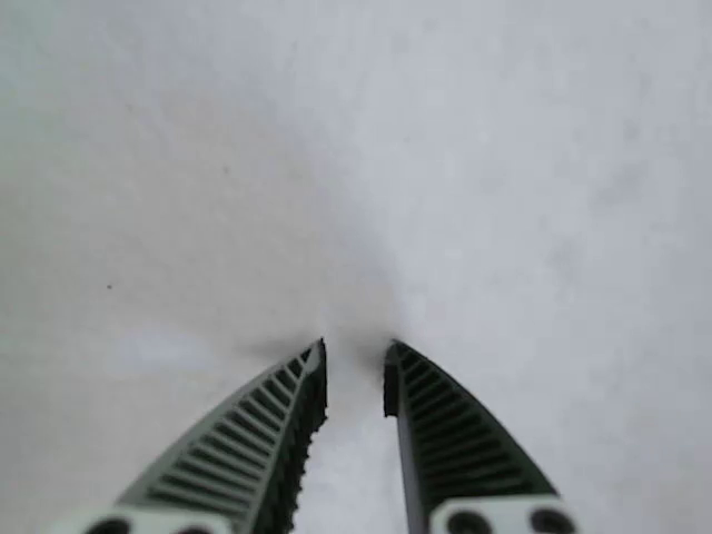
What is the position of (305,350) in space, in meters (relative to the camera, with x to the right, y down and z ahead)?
(-0.012, 0.020, 0.120)

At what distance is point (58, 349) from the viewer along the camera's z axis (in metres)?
0.12

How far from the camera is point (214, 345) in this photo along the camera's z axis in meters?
0.12

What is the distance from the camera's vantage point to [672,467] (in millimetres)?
135

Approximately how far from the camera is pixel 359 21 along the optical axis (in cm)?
10.5

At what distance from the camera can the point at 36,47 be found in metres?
0.10

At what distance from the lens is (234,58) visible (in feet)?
0.35

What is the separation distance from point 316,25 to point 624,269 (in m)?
0.09

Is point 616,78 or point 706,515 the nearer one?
point 616,78

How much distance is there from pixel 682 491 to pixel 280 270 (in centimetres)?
12.5

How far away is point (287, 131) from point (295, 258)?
29mm

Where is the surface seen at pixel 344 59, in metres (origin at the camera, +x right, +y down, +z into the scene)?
(-0.002, -0.044, 0.107)

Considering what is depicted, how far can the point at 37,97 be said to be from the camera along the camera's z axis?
0.11 metres

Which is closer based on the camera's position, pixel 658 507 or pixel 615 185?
pixel 615 185

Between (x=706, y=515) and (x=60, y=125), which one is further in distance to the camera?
(x=706, y=515)

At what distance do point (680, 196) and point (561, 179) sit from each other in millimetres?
28

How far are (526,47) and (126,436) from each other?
134mm

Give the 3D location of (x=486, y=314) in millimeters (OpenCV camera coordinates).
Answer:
(32, 11, 123)

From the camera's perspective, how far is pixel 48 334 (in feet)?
0.41

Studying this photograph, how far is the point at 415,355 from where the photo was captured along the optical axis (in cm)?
11.5

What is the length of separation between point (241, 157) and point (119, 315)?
4.9cm
